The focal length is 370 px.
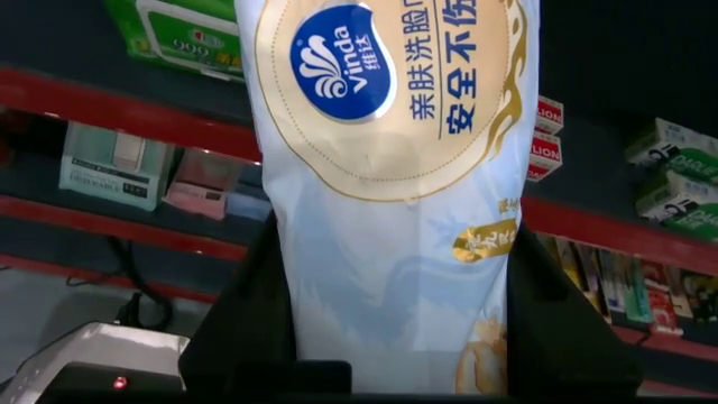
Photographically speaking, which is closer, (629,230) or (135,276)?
(629,230)

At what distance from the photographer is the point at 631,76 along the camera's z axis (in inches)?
17.97

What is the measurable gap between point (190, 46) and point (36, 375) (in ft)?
3.071

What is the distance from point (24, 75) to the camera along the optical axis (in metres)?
0.353

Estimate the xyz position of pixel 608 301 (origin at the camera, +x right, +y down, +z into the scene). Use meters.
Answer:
(0.588, 0.220, 0.853)

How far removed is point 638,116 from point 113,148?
33.50 inches

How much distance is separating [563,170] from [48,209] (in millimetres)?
884

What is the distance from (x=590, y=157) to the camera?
458 mm

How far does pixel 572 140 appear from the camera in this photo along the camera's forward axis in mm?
463

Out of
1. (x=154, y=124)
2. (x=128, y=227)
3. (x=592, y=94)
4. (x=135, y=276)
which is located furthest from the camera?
(x=135, y=276)

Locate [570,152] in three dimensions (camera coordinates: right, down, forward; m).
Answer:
(0.267, -0.068, 0.455)

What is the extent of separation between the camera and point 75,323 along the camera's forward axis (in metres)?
1.055

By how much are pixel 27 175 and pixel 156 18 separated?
623mm

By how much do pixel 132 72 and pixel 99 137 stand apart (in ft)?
1.300

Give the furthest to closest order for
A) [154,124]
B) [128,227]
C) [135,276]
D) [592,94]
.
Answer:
[135,276] > [128,227] > [592,94] > [154,124]

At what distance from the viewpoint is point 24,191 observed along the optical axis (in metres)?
0.705

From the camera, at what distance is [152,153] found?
69.7 centimetres

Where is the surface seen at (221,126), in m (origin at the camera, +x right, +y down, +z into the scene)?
(-0.136, -0.081, 0.372)

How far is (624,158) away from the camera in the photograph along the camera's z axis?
1.544ft

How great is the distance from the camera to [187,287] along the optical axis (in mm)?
1092

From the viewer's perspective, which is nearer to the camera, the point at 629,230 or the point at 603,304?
the point at 629,230

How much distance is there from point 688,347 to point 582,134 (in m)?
0.752

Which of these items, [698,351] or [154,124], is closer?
[154,124]
